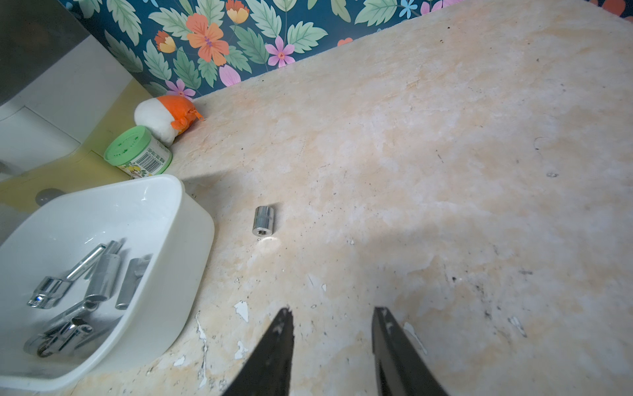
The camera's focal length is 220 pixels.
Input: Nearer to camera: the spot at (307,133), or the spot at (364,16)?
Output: That would be the spot at (307,133).
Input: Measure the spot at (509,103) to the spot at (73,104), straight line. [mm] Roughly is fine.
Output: Looks like 546 mm.
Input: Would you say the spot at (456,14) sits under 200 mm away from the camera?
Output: No
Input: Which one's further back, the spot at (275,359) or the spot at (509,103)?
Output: That would be the spot at (509,103).
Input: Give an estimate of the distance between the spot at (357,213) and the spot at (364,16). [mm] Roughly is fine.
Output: Somewhere around 370 mm.
